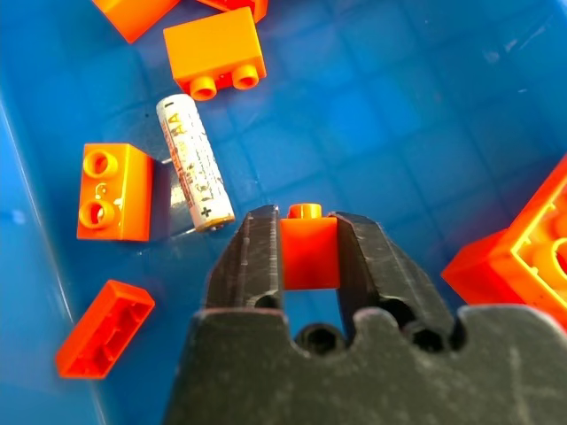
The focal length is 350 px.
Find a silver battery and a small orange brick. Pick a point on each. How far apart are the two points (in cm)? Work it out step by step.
Silver battery: pixel (196, 161), depth ≈ 11.4 cm
Small orange brick: pixel (308, 253), depth ≈ 9.5 cm
Gap across the image ≈ 4.5 cm
Depth gap = 11.4 - 9.5 = 1.9 cm
Distance = sqrt(gap across the image^2 + depth gap^2) = sqrt(4.5^2 + 1.9^2) = 4.9 cm
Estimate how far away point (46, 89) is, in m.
0.135
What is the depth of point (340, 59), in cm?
12.8
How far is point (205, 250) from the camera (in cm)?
12.3
